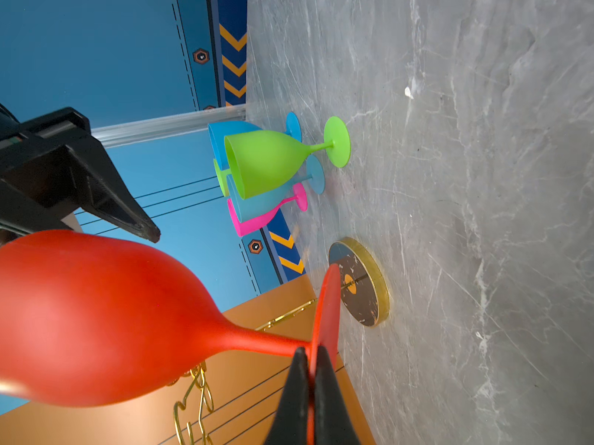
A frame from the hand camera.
the spot at pixel 582,240 observed depth = 16 centimeters
the spot at pixel 264,384 depth from viewpoint = 69 centimeters
the spot at pixel 318,170 z-depth = 48 centimeters
nearer item, the spot at pixel 412,305 vs the spot at pixel 113,366 = the spot at pixel 113,366
